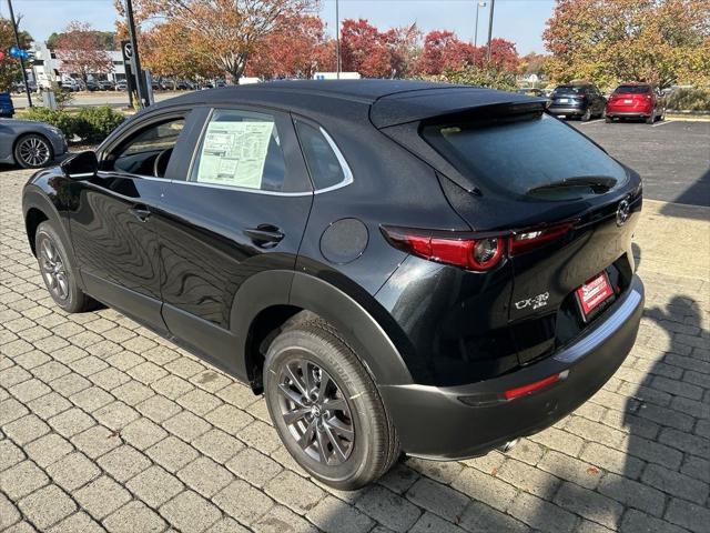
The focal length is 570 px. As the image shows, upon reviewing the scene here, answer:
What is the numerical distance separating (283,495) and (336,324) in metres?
0.89

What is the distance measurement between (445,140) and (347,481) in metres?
1.52

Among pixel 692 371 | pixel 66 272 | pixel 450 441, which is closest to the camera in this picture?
pixel 450 441

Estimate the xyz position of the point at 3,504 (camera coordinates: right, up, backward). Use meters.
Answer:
(-1.55, -1.05, -2.51)

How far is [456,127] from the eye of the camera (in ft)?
7.86

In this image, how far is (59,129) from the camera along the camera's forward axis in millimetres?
12789

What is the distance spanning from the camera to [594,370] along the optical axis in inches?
95.0

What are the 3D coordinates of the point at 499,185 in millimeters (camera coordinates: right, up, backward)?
(561, 312, -2203)

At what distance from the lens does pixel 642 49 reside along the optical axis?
27875 millimetres

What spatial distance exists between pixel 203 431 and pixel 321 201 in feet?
4.86

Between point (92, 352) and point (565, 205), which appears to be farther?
point (92, 352)

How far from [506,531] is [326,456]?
2.70ft

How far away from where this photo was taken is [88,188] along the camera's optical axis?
369 centimetres

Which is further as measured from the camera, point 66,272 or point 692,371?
point 66,272

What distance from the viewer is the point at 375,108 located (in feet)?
7.95

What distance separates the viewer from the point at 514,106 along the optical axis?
2621 mm

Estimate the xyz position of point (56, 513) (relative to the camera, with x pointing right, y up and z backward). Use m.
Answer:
(-1.29, -1.07, -2.46)

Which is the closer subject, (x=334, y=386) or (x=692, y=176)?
(x=334, y=386)

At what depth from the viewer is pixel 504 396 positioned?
210 cm

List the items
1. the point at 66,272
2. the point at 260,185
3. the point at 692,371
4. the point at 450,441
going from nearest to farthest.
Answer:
the point at 450,441
the point at 260,185
the point at 692,371
the point at 66,272

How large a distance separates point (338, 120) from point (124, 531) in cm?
194

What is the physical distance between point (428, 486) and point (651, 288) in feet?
11.0

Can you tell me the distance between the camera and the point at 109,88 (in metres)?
68.2
